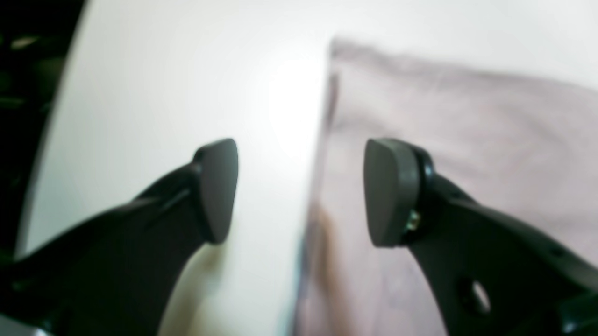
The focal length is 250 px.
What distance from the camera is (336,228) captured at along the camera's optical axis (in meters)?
0.195

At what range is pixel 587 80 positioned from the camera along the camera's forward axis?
0.735 ft

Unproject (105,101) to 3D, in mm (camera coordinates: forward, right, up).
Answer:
(201, -158, 56)

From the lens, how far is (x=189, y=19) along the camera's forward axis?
8.38 inches

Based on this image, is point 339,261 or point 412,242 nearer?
point 412,242

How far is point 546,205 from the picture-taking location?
0.208 meters

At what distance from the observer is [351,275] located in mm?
191

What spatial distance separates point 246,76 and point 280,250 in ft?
0.464

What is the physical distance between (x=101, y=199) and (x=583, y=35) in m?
0.438

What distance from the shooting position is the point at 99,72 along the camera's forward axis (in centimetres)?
20.4

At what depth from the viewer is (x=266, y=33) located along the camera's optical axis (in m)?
0.214

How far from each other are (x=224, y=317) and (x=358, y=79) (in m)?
0.212

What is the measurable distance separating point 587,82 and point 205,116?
33.8cm

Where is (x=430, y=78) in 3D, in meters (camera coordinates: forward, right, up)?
(0.216, 0.109, 0.079)

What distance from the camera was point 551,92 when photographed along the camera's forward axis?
22.1 centimetres

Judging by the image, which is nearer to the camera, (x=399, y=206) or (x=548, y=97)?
(x=399, y=206)

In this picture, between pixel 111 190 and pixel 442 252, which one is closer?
pixel 442 252

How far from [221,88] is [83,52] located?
11.9 centimetres

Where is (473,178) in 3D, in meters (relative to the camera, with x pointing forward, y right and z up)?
(0.208, 0.139, -0.006)

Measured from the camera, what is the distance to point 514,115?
0.217 m

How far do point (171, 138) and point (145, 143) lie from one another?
0.067ft
